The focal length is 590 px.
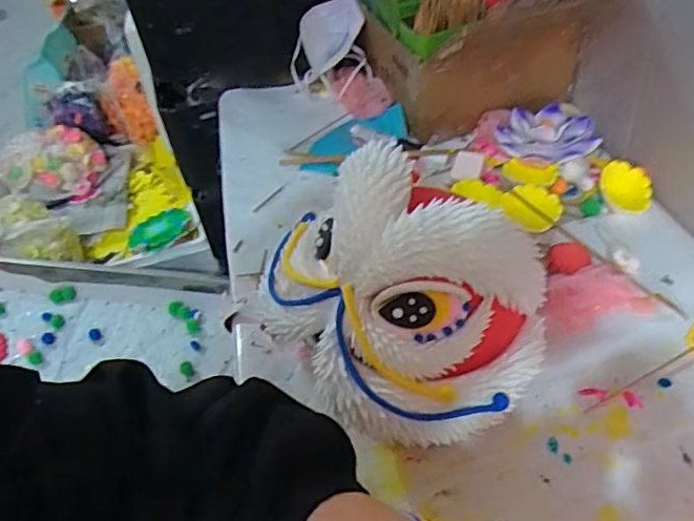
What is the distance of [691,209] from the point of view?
540 millimetres

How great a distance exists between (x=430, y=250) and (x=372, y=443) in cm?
15.9

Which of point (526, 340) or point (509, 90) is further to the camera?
point (509, 90)

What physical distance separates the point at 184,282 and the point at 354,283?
0.594 meters

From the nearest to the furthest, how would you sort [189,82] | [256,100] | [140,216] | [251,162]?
1. [251,162]
2. [256,100]
3. [189,82]
4. [140,216]

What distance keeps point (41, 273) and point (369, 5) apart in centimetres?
67.5

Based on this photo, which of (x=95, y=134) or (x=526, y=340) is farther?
(x=95, y=134)

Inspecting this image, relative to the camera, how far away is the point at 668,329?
469mm

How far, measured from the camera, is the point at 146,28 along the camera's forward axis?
73.0 centimetres

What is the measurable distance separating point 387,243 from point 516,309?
0.104 m

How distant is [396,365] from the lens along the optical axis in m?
0.382

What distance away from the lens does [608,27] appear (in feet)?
2.010

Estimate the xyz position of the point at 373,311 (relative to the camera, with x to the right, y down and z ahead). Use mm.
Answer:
(18, 34, 394)

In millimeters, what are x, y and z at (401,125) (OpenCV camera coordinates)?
(68, -168, 738)

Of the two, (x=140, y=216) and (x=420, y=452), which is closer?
(x=420, y=452)

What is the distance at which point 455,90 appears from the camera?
2.231 ft

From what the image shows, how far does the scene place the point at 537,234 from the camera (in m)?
0.552

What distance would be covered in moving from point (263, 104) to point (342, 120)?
0.131 meters

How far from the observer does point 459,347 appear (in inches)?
15.22

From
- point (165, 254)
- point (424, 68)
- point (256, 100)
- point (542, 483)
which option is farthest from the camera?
point (165, 254)

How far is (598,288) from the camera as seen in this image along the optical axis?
0.498m

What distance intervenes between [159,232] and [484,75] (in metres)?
0.728

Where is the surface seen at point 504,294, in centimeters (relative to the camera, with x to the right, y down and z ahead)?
(10.5, 2.3, 39.1)
